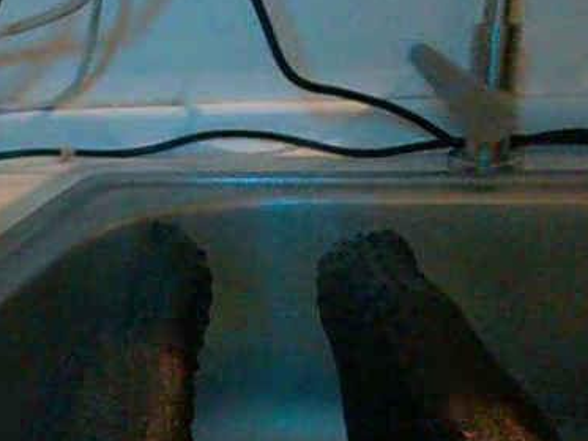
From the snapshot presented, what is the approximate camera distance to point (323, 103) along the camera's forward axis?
0.459 meters

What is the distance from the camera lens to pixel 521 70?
17.63 inches

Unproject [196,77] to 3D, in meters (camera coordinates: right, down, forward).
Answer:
(-0.074, -0.108, 0.466)

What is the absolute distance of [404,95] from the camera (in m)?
0.462

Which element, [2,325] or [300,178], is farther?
[300,178]

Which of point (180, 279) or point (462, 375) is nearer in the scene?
point (462, 375)

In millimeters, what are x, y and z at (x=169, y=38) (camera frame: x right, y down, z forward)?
(-93, -135, 456)

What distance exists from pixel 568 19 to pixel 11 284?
384 mm

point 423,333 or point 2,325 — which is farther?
point 2,325

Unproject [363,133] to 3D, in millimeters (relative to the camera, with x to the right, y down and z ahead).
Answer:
(48, -62, 451)

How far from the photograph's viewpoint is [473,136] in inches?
15.21

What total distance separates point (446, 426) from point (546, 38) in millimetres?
429

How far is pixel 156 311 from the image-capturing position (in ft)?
0.249

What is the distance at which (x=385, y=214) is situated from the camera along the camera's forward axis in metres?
0.383

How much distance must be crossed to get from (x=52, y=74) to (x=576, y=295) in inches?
15.55

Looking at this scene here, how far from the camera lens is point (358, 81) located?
1.509 feet

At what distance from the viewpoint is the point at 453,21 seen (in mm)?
439

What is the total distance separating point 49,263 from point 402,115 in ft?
0.822

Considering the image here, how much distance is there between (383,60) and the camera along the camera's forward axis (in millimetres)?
453

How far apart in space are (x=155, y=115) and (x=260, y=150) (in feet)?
0.288

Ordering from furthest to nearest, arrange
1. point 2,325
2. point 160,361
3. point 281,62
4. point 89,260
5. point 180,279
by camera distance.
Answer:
point 281,62, point 89,260, point 2,325, point 180,279, point 160,361

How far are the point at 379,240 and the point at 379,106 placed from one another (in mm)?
335

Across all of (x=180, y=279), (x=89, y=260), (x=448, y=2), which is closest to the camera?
(x=180, y=279)
